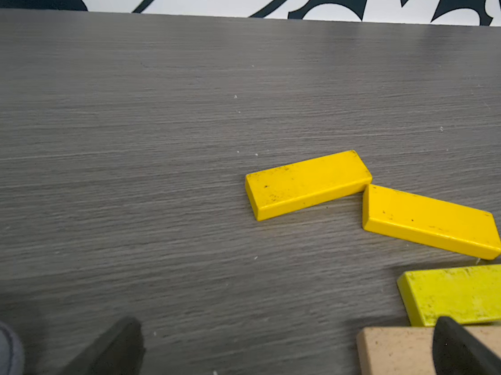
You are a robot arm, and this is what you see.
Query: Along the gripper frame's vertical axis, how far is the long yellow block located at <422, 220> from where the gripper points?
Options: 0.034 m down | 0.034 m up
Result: 0.034 m down
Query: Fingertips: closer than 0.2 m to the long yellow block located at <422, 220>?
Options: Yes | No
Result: Yes
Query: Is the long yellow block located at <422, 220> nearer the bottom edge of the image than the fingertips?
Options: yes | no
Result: no
